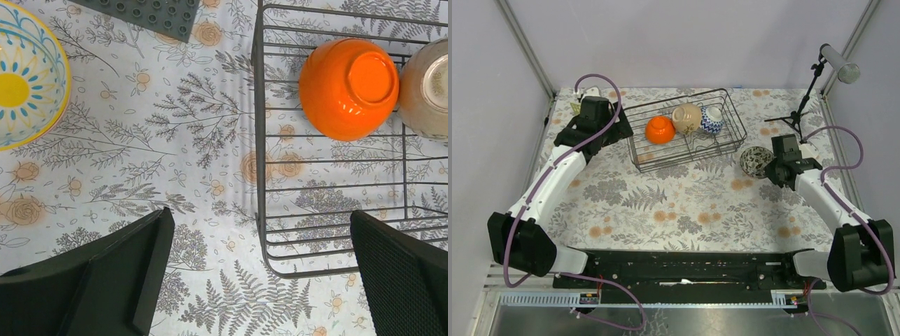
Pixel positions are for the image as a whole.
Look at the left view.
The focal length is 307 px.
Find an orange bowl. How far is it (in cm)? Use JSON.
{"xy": [349, 87], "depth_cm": 30.4}
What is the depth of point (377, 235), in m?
0.112
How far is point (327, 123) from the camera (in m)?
0.334
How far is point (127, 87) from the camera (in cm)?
32.2
